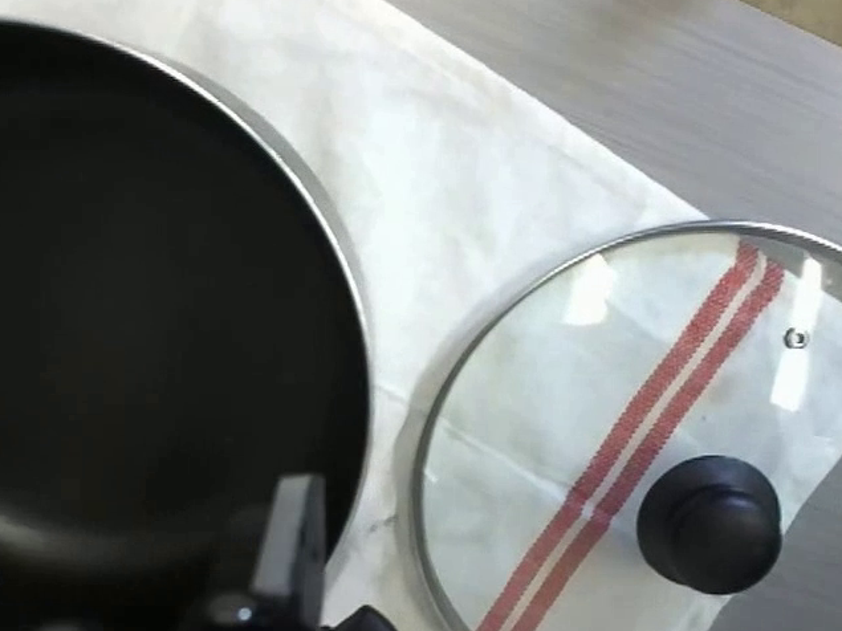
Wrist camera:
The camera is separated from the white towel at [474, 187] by 16 in.
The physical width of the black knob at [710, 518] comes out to 2 in.
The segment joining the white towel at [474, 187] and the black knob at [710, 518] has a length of 7 in.
